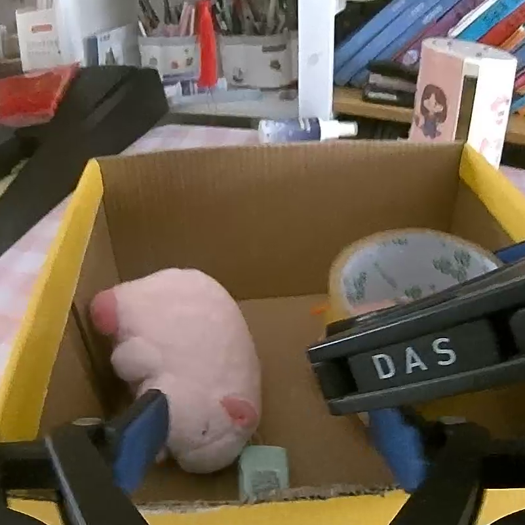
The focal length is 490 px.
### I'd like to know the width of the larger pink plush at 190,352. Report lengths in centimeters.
approximately 6.4 cm

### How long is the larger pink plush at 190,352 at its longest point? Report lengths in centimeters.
approximately 9.9 cm

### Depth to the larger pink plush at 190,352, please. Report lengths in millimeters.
approximately 223 mm

